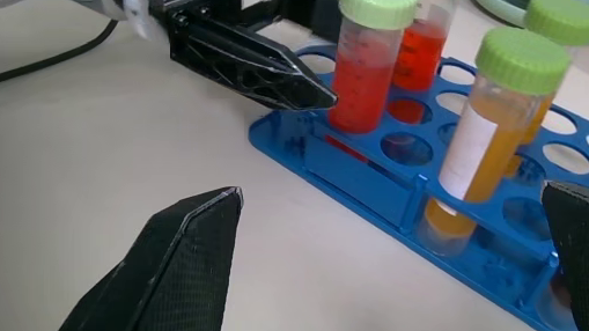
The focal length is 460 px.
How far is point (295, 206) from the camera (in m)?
0.26
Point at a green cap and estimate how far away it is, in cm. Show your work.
Pixel: (515, 57)
Opposite edges: (481, 42), (562, 80)
Size in pixels = sqrt((562 - 481)**2 + (80 - 42)**2) = 89 px
True size ~ 3.4 cm
Depth = focal length * true size / size in pixels = 460 * 3.4 / 89 = 17.6 cm
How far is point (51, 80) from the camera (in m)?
0.30
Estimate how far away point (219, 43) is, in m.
0.21
